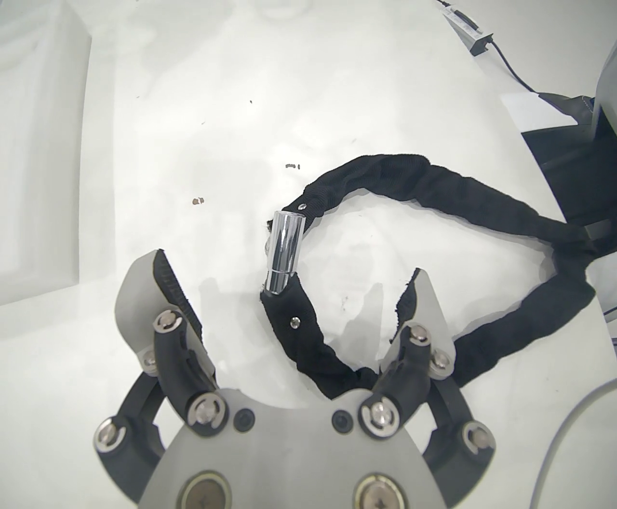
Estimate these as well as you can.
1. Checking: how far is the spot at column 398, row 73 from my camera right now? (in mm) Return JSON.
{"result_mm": 209}
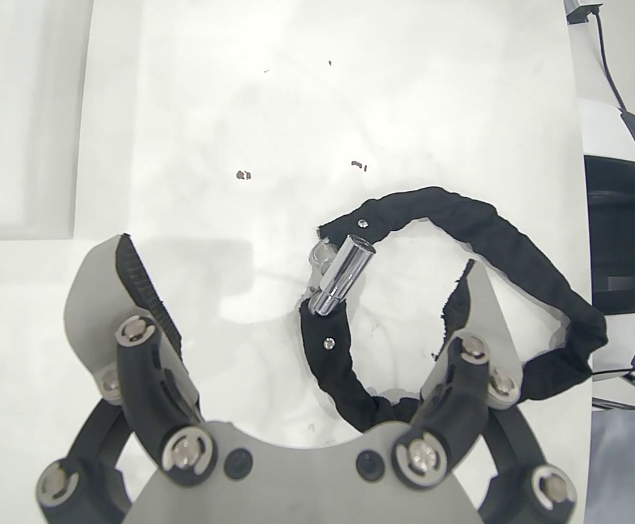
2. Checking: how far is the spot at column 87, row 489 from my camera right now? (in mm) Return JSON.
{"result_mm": 62}
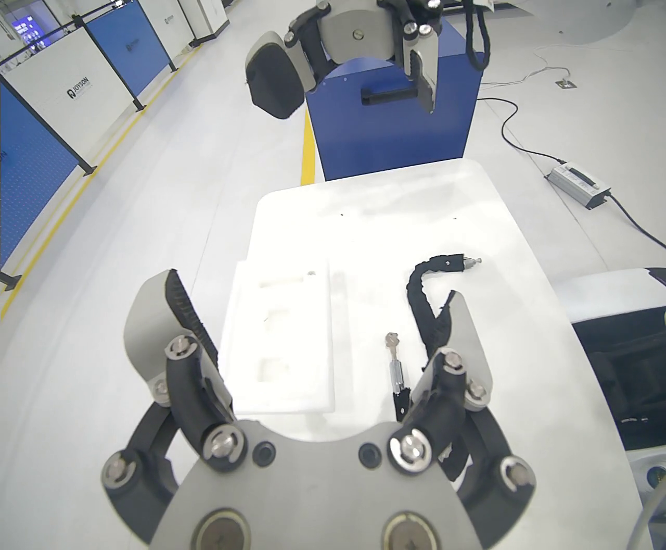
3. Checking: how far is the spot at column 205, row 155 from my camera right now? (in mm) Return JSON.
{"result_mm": 2205}
